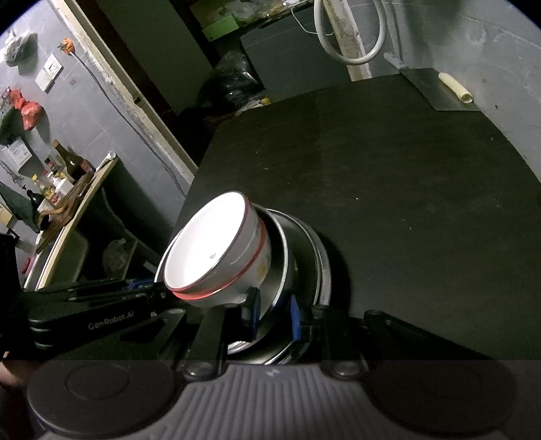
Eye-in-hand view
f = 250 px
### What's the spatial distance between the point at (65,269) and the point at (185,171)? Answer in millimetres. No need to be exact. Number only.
638

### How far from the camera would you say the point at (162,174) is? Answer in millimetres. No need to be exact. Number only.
983

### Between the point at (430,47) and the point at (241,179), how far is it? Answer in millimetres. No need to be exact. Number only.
473

